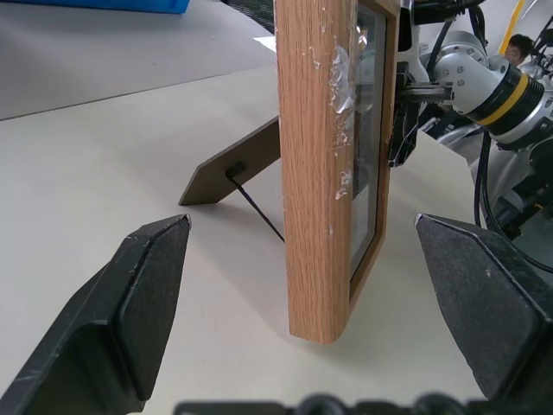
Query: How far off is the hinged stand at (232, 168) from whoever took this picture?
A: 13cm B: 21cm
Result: B
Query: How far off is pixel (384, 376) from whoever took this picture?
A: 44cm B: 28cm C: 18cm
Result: C
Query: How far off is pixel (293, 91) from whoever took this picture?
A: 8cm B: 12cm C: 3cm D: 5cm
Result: B
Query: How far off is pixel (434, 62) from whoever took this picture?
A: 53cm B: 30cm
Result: B
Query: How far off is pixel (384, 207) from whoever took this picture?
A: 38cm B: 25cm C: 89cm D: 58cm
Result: B
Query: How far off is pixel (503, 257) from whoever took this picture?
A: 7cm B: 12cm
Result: A
